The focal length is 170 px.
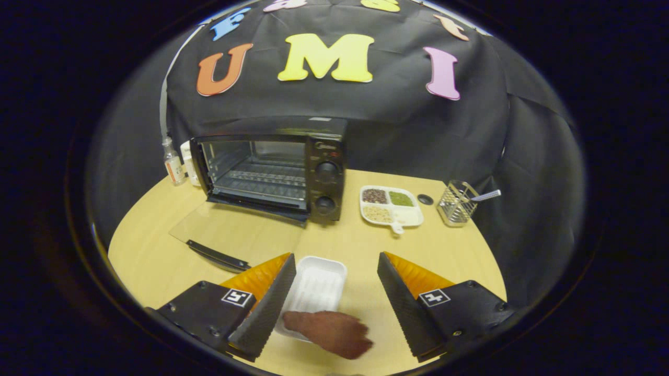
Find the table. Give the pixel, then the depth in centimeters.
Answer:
[449, 261], 25.9 centimeters

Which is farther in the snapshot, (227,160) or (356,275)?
(227,160)

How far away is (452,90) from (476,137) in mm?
268

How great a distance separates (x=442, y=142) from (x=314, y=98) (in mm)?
540

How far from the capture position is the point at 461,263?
24.7cm

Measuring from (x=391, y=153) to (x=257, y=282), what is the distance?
25.21 inches

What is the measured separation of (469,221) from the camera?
38.7 centimetres

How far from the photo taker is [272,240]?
0.978 ft

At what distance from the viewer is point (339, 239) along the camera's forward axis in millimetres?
321

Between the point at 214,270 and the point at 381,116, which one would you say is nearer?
the point at 214,270

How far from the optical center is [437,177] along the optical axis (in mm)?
663

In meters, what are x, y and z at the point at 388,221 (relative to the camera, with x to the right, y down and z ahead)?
(0.108, 0.077, 0.357)

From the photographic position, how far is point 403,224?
0.348 metres

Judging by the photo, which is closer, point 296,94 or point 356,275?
point 356,275

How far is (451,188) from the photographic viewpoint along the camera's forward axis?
0.391 meters

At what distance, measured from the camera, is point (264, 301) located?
0.068m

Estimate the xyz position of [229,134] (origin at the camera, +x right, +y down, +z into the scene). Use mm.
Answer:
(-213, -125, 258)

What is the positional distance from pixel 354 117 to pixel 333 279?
0.568m
